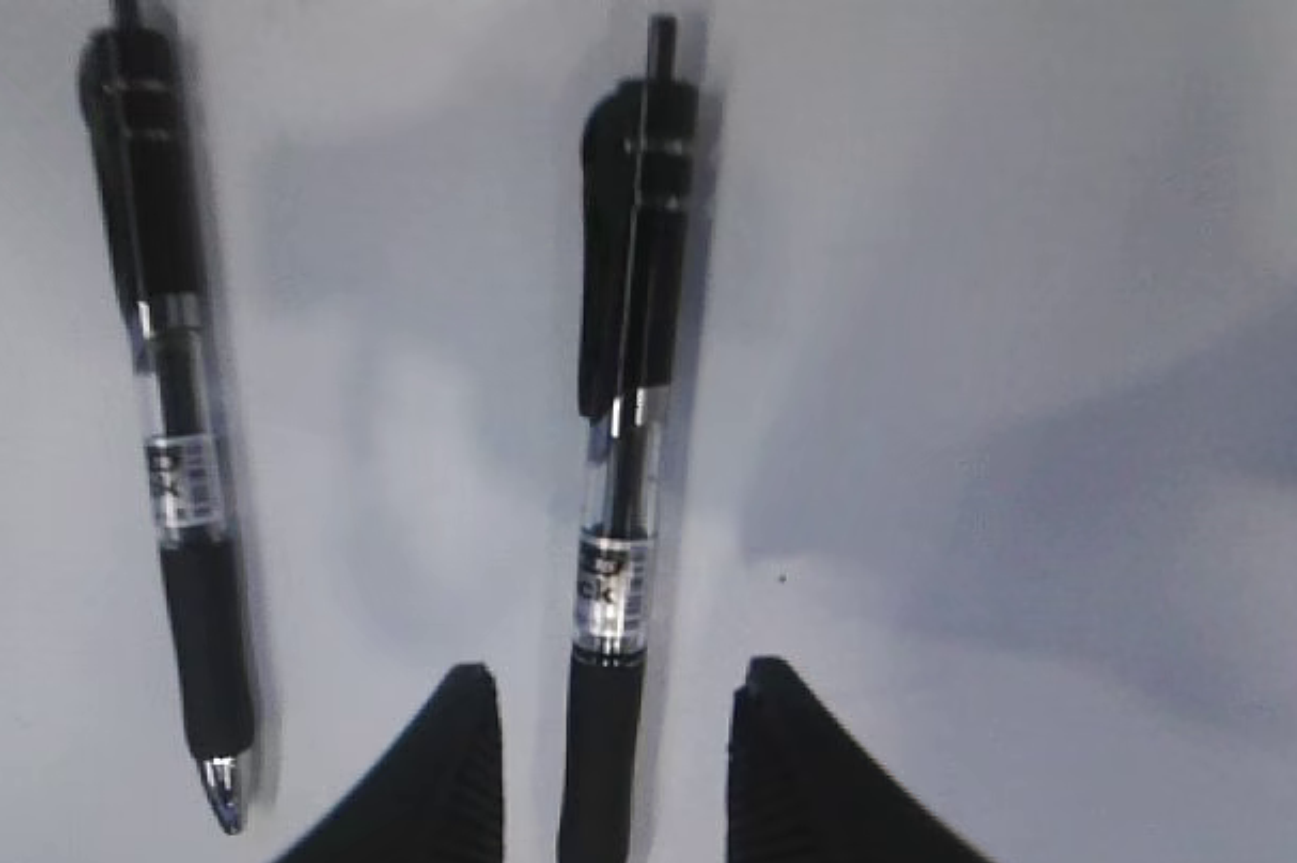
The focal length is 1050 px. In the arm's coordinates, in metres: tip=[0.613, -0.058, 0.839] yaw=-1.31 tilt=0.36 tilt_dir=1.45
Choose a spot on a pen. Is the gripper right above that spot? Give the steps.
Pen: pixel (639, 133)
Going straight down, the gripper lands at: (695, 558)
Error right in the image ~ -0.009 m
Error up in the image ~ 0.062 m
Image right, in the arm's axes = (cos(yaw), sin(yaw)) = (cos(-1.31), sin(-1.31)) = (0.258, -0.966)
Image up, in the arm's axes = (-sin(yaw), cos(yaw)) = (0.966, 0.258)
Move = error right * image right + error up * image up = -0.009 * (0.258, -0.966) + 0.062 * (0.966, 0.258) = (0.058, 0.025) m
Target = tip + move = (0.613, -0.058) + (0.058, 0.025) = (0.671, -0.033) m
Distance to move = sqrt(0.058**2 + 0.025**2) = 0.063 m
Lined up (within 0.02 m)? 0.063 >= 0.02, so no
